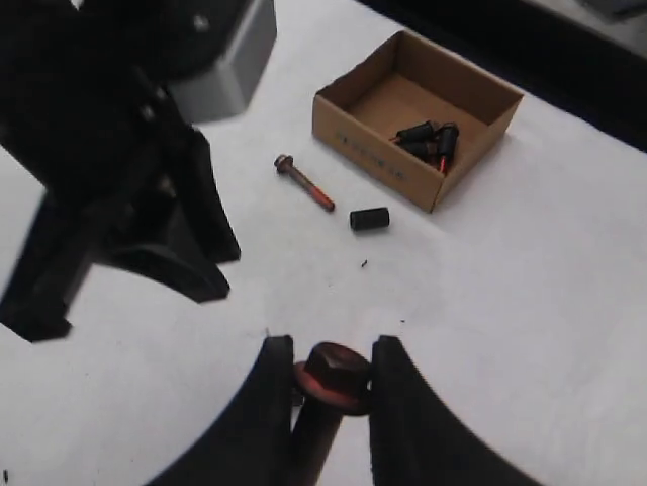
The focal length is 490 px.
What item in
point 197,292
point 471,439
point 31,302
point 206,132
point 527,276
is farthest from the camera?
point 206,132

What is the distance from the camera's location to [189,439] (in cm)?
35.3

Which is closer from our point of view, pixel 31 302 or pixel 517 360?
pixel 31 302

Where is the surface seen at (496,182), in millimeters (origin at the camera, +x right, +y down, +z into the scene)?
(173, -39, 509)

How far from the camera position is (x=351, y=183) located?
0.494m

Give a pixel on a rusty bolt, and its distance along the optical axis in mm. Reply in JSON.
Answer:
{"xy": [333, 378], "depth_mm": 100}

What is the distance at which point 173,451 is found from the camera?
0.348 metres

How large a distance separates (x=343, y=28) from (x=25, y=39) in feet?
1.705

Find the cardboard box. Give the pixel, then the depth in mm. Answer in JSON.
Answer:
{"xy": [356, 126], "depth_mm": 463}

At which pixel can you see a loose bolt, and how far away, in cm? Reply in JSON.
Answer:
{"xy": [304, 182], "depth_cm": 47.8}

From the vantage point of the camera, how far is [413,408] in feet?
0.260

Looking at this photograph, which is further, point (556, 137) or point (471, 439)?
point (556, 137)

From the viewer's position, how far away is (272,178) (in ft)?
1.606

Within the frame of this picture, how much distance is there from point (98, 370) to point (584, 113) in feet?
1.868

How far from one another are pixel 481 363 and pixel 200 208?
278 millimetres

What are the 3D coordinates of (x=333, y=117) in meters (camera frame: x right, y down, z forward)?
(0.004, -0.100, 0.478)

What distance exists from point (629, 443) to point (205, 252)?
35.2 centimetres

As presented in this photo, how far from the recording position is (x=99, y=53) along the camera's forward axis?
177 mm

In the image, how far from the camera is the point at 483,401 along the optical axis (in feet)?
1.259

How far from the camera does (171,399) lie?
1.206ft
